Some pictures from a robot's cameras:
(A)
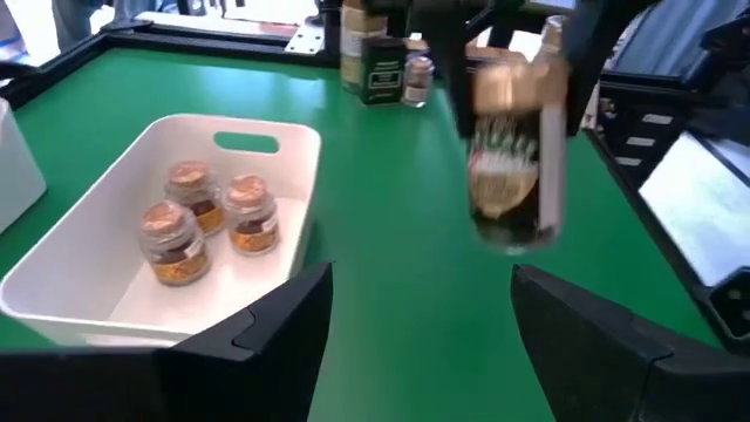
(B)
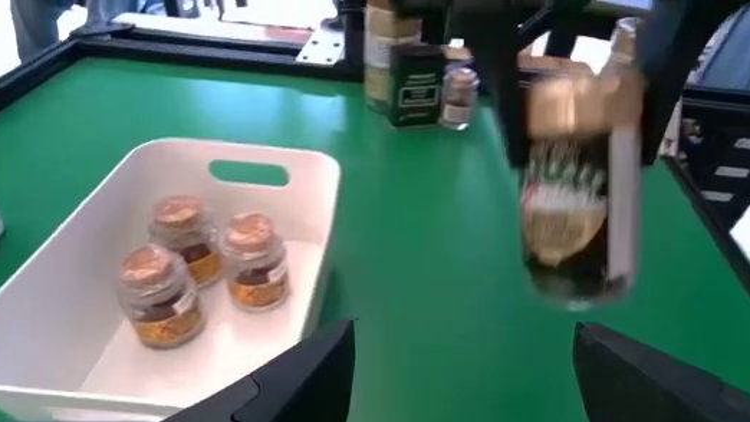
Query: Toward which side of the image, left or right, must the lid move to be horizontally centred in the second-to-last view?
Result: Right
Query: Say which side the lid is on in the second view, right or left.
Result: Left
